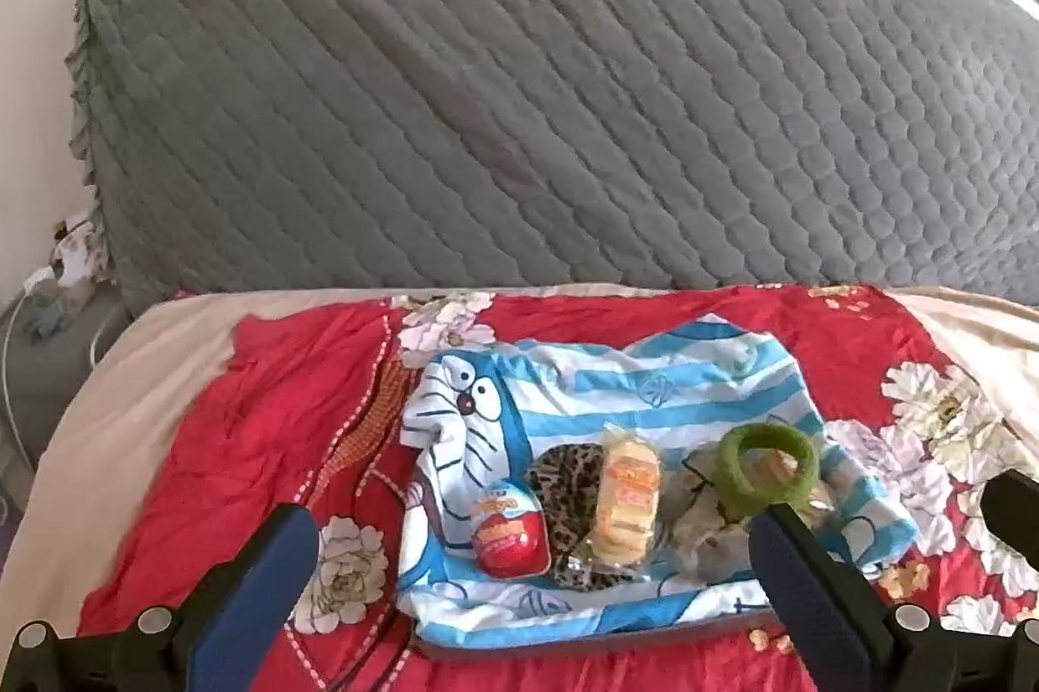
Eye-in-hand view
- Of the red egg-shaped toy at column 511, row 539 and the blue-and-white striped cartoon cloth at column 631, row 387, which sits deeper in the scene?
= blue-and-white striped cartoon cloth
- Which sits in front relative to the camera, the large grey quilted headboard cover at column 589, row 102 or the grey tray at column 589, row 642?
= grey tray
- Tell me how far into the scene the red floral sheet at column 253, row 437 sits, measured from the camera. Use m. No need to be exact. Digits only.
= 0.38
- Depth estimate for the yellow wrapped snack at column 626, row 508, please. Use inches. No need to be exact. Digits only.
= 12
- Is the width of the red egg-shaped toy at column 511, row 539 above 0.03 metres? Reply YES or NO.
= YES
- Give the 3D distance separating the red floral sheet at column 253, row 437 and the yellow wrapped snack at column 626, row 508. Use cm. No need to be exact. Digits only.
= 30
